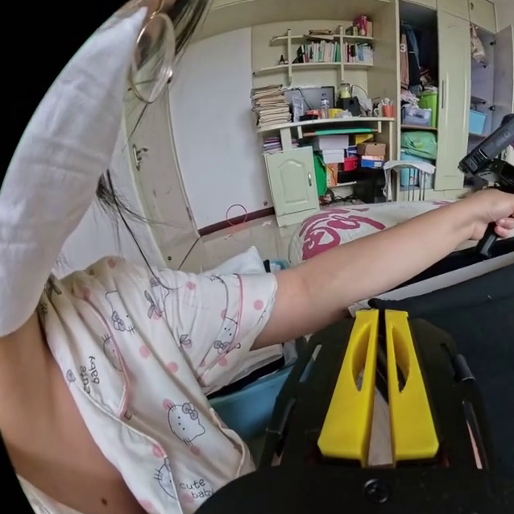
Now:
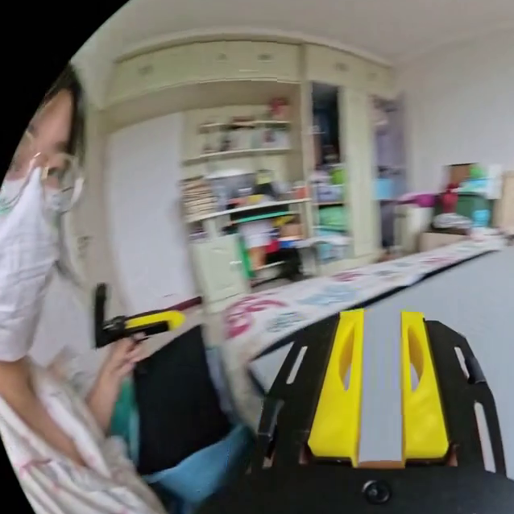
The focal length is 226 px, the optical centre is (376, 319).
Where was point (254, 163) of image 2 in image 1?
[335, 76]
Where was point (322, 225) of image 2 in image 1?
[408, 149]
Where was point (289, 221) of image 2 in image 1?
[370, 140]
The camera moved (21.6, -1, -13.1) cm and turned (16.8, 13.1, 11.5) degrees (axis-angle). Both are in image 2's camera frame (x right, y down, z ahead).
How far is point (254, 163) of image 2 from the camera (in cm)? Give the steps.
Match in image 1: (335, 76)
Lens distortion: too large to triangulate
Estimated depth ≈ 292.8 cm
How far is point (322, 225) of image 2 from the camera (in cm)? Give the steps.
Match in image 1: (408, 149)
Lens distortion: too large to triangulate
Estimated depth ≈ 347.8 cm
